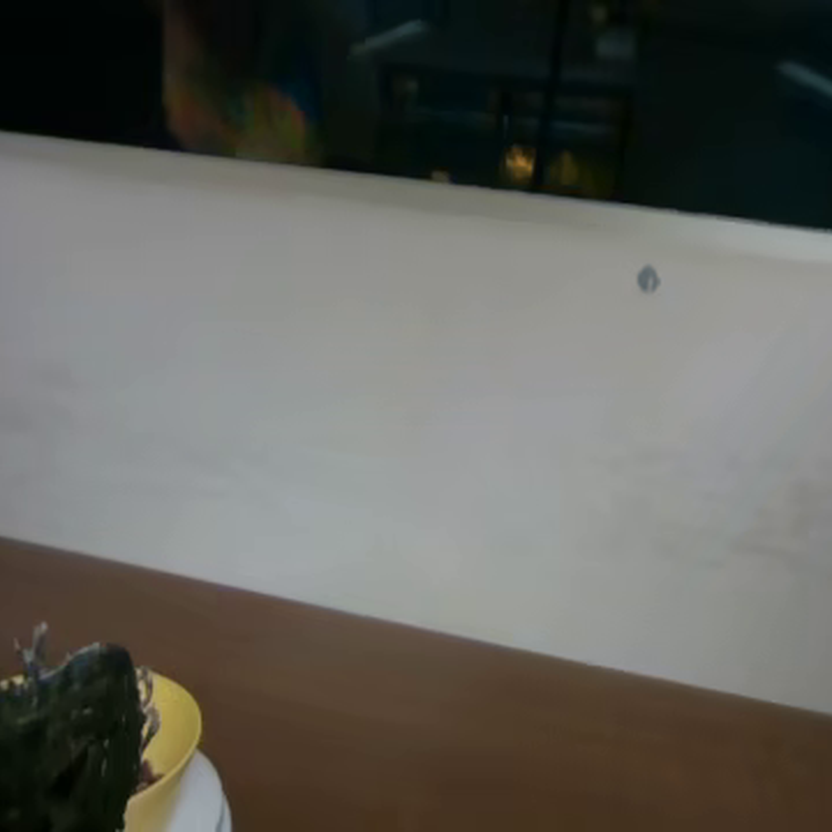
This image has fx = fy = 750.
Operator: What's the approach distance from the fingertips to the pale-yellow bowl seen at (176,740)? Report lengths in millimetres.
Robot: 197 mm
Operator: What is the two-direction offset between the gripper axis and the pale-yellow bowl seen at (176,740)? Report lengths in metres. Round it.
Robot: Left 0.17 m, down 0.23 m
